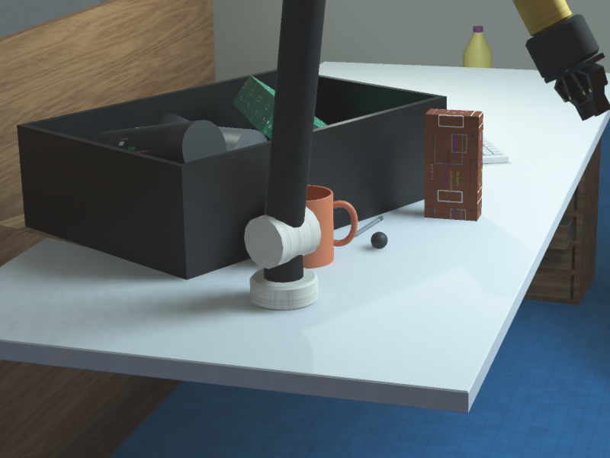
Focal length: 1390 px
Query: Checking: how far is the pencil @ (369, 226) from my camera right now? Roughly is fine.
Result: 2.2 m
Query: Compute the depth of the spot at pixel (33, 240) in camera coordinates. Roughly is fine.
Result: 2.8 m
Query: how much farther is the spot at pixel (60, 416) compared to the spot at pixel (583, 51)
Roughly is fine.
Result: 1.5 m
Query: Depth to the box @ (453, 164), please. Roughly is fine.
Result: 2.3 m
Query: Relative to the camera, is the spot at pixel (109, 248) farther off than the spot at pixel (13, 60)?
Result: no
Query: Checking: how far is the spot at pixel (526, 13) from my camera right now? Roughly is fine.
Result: 1.5 m
